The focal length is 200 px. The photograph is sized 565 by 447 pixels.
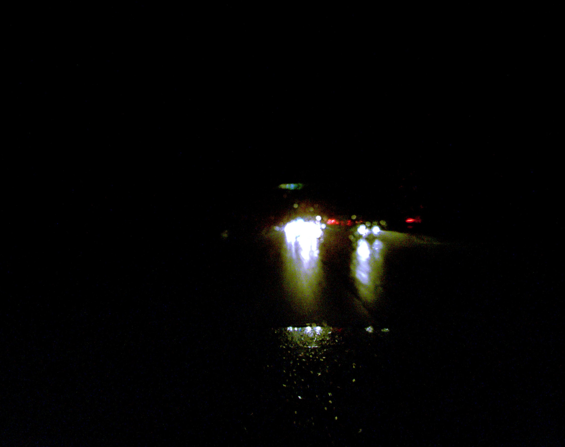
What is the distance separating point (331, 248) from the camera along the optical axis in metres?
12.3

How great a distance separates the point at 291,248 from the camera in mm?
12930

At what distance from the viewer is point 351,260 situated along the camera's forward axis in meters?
8.52

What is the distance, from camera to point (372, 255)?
31.6 feet

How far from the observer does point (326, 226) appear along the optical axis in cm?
5741

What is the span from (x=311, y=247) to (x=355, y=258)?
4490mm

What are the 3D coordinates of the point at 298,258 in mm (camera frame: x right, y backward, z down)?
(718, -9414, 1571)

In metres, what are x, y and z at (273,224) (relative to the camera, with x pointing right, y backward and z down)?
(-3.00, -57.90, -0.50)

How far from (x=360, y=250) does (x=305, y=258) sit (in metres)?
3.82

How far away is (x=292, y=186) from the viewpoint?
20.5m

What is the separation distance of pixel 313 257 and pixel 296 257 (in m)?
0.83

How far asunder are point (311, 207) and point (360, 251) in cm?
912

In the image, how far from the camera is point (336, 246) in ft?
44.2

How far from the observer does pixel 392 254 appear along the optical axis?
9.55 meters

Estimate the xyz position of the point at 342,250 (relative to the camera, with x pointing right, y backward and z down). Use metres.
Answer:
(3.36, -11.32, 1.43)

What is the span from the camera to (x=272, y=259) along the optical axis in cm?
935
